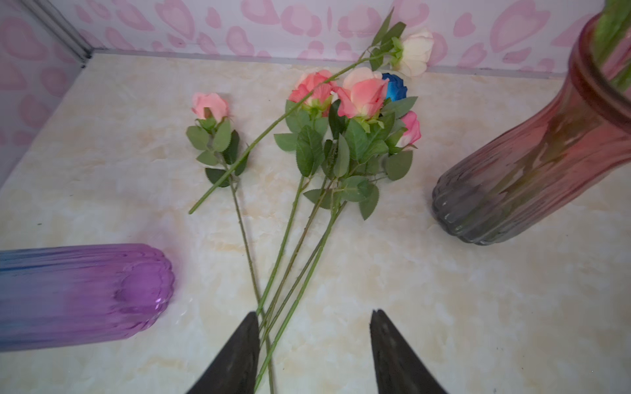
- the white rose near [417, 44] distance along gripper axis: 0.381 meters
- L/R of the vase near [90, 293] w.r.t. gripper: left
- planar TCP move to the white rose near [417, 44]: 0.182 meters right and 0.138 meters up
- fingertips to the vase near [90, 293] along approach axis: 0.107 meters
